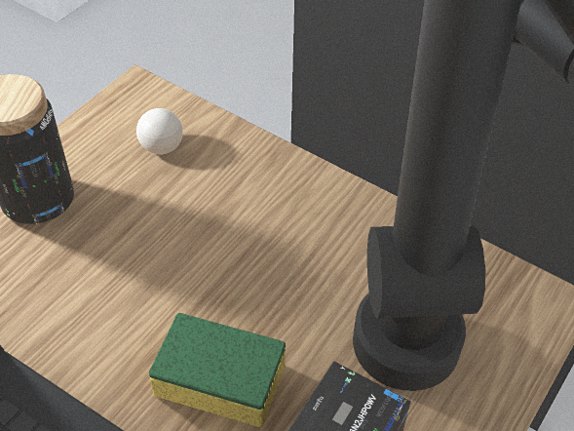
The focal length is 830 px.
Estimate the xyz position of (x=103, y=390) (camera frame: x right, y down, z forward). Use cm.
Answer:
(-14.4, 13.7, 65.5)

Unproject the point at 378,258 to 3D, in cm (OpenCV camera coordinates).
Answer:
(6.4, 3.0, 58.1)

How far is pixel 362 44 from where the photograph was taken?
1.151 meters

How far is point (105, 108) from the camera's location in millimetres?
864

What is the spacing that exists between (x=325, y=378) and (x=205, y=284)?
17.7cm

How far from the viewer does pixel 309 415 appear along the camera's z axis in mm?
568

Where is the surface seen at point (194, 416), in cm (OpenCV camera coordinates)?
(-7.1, 15.5, 64.2)

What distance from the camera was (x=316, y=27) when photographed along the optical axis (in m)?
1.183

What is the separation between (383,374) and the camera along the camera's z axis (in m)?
0.648

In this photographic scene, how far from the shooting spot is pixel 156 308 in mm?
706

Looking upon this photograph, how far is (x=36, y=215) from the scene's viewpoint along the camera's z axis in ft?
2.456

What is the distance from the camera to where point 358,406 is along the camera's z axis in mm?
573

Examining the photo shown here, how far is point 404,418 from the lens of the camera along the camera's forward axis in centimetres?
58.9
